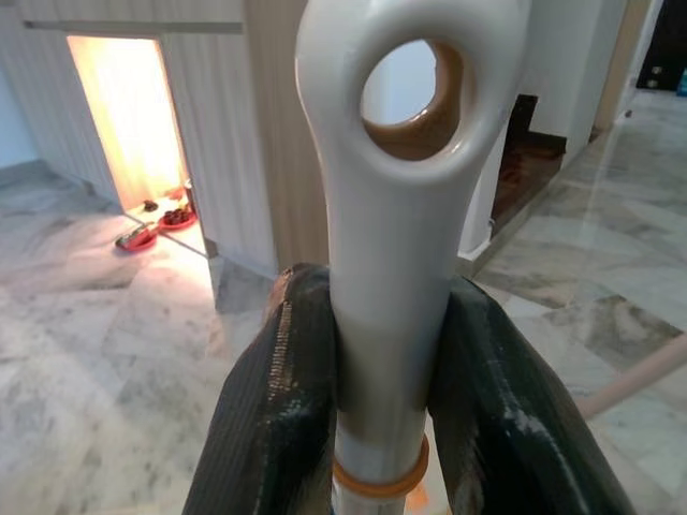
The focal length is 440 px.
depth reading for the cream broom handle at <397, 268> = 65 millimeters
camera-to-spot at <379, 472> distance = 93 millimeters
the spot at <488, 322> depth value = 71 millimeters
the spot at <385, 461> observed depth = 91 millimeters
estimated depth of the spot at <227, 26> = 989 millimeters
the spot at <344, 487> z-depth = 98 millimeters
d(the spot at <344, 487>, the cream broom handle at <397, 268>) = 61 millimeters
depth of the spot at <120, 426> = 939 millimeters
